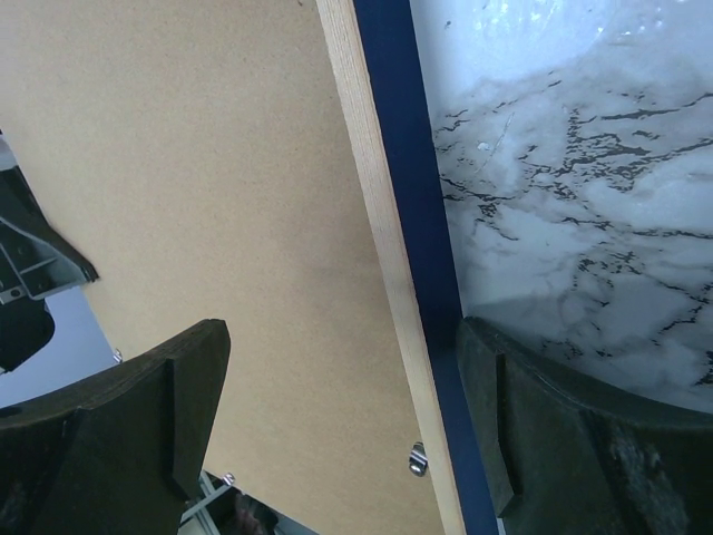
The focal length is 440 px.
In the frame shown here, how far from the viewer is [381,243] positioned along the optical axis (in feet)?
0.455

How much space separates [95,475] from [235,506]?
3025mm

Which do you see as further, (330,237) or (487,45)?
(330,237)

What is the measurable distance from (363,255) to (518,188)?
0.203 feet

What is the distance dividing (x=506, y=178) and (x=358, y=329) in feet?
0.290

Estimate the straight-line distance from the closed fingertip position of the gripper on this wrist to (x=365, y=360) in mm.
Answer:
40

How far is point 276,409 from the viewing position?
0.254 meters

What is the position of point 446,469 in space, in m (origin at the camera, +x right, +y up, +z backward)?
(0.033, -0.077, -0.168)

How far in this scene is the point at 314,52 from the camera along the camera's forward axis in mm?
133

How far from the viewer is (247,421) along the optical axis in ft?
0.947

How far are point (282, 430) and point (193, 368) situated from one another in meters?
0.164

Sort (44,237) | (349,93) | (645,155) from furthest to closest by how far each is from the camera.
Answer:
(44,237)
(349,93)
(645,155)

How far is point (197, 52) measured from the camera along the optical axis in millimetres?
165

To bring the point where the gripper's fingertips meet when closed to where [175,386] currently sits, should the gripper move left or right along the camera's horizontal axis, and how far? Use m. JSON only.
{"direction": "left", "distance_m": 0.038}

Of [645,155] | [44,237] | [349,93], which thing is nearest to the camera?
[645,155]

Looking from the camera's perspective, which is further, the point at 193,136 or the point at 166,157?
the point at 166,157

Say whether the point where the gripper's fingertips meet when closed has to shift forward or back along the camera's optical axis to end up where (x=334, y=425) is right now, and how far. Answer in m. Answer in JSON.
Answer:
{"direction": "forward", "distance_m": 0.074}

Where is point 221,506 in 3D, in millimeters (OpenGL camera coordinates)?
(-831, -1421, -2603)

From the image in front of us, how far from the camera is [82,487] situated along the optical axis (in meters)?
0.070

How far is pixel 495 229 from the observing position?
12.6 cm

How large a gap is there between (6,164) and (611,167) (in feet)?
1.351

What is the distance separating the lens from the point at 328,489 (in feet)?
0.860

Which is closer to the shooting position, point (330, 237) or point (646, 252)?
point (646, 252)

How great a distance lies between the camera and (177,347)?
113mm

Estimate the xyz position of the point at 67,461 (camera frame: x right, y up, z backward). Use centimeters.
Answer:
(-4.5, -3.0, -6.7)

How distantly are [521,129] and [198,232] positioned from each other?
0.167 meters

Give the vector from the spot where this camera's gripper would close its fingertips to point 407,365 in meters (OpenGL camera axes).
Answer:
(0.023, -0.014, -0.006)
